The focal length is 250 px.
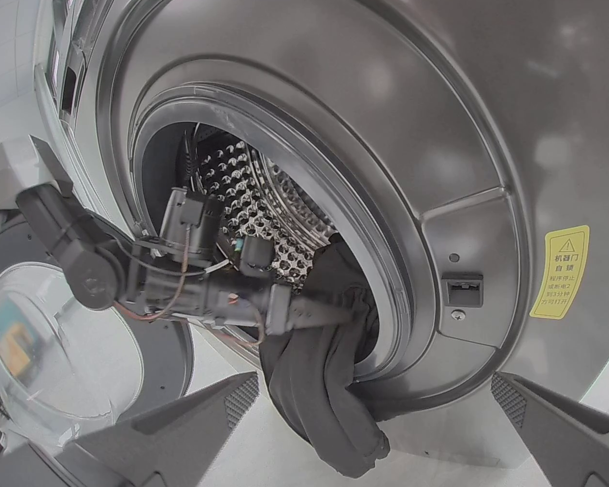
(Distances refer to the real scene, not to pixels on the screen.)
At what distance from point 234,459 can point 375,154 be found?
2.480ft

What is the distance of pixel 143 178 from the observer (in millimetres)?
244

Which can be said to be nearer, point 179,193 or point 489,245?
point 489,245

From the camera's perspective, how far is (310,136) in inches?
4.63

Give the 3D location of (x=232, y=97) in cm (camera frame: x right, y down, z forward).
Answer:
(-4.2, -7.8, 12.7)

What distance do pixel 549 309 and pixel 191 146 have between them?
13.71 inches

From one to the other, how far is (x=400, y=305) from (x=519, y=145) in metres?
0.109

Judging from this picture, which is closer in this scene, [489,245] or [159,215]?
[489,245]

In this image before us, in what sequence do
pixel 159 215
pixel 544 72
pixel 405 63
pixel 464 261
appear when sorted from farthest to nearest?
pixel 159 215 > pixel 464 261 > pixel 405 63 > pixel 544 72

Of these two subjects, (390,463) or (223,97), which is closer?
(223,97)

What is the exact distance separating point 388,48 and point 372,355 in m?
0.219

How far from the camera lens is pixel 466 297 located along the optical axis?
118mm

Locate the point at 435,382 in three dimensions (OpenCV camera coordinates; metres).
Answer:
(0.110, 0.125, 0.183)

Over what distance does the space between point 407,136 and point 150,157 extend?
23.4 cm

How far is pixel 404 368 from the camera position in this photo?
0.638ft

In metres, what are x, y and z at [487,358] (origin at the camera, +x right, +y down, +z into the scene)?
(0.120, 0.081, 0.132)

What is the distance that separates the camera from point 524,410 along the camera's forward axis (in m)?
0.054

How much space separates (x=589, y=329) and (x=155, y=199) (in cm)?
39.1

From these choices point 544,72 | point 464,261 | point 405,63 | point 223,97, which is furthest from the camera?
point 223,97

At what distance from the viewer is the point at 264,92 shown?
0.386 ft

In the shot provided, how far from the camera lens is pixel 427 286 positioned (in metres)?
0.130

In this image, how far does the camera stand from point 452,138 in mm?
79

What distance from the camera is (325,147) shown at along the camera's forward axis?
0.117 metres
